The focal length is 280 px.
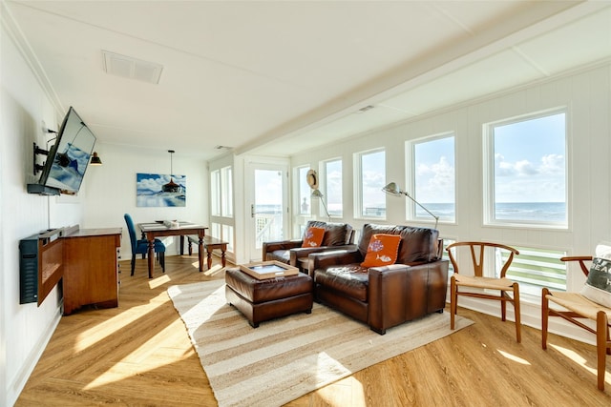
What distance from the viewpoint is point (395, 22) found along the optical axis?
1.73m

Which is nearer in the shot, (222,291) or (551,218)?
(551,218)

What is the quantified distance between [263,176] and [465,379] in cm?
466

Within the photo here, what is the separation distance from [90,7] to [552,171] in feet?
12.3

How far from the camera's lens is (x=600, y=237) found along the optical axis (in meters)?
2.28

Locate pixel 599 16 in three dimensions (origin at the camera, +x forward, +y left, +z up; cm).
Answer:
(174, -181, 115)

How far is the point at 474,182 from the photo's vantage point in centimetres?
312

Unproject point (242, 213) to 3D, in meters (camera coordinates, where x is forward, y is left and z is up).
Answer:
(5.42, 1.22, -0.18)

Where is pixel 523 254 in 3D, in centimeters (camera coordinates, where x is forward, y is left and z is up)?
(280, -216, -51)

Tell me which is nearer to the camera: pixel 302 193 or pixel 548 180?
pixel 548 180

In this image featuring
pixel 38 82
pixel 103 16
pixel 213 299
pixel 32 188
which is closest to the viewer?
pixel 103 16

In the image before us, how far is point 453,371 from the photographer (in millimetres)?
1957

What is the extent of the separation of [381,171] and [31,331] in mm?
4115

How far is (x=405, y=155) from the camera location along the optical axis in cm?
381

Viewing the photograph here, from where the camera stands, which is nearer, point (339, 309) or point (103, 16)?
point (103, 16)

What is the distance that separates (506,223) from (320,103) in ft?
7.67

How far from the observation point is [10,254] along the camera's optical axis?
175 cm

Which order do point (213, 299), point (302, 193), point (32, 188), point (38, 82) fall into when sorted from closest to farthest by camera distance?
point (32, 188), point (38, 82), point (213, 299), point (302, 193)

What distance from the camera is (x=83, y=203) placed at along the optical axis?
5105mm

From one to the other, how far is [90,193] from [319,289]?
4.99m

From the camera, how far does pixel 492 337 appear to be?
2.42 metres

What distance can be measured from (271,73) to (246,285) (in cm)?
192

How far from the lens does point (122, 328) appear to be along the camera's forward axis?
2.63 metres
